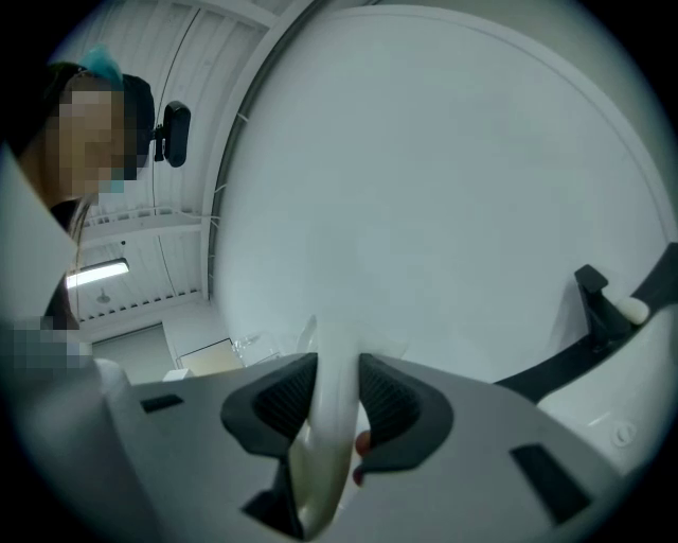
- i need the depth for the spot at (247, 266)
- 41.1 inches
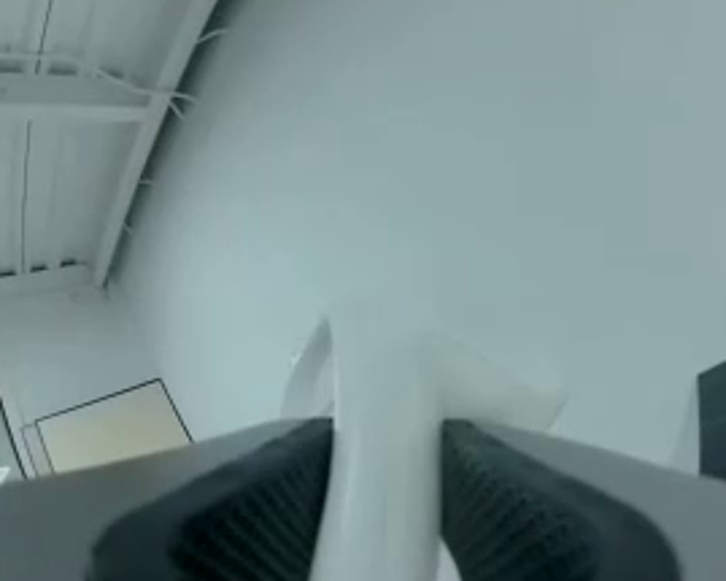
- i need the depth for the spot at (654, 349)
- 30.0 inches
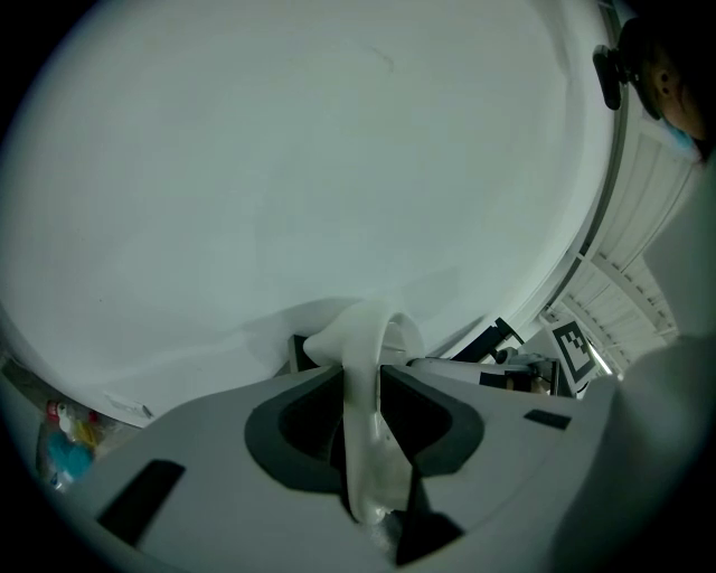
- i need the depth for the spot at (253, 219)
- 3.0 inches
